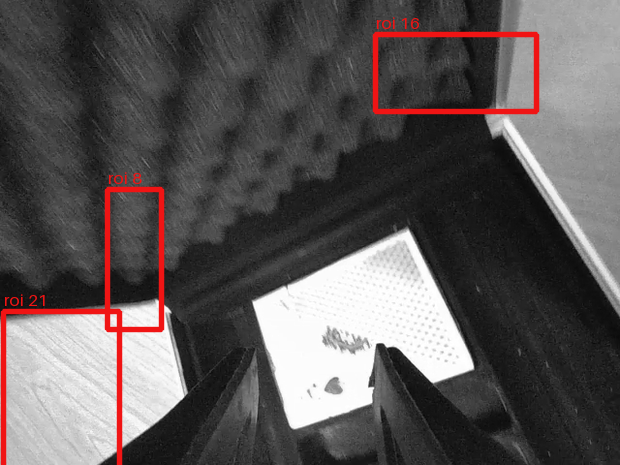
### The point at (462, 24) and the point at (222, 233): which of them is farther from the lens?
The point at (222, 233).

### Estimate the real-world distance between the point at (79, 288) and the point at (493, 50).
Roughly 175 millimeters.

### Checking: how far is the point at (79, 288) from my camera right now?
Roughly 155 millimeters.

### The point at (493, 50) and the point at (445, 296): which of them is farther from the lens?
The point at (445, 296).

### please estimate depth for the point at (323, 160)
Roughly 152 millimeters.

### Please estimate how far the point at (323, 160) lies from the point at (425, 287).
Roughly 74 millimeters.

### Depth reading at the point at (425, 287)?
Roughly 171 millimeters.

